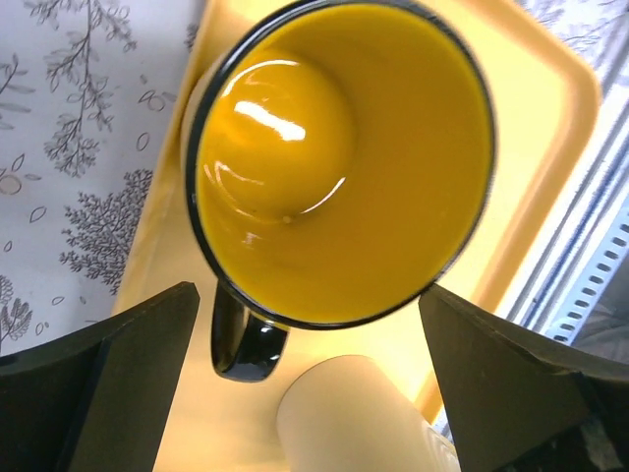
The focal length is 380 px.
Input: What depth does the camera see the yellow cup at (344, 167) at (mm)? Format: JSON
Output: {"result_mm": 179}
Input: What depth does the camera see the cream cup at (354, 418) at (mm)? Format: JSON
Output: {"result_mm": 192}
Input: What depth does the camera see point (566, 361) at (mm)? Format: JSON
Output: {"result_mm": 73}
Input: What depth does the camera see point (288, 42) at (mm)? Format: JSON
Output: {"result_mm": 139}
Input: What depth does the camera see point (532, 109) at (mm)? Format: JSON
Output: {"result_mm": 215}
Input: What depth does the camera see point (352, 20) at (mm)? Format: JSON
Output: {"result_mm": 102}
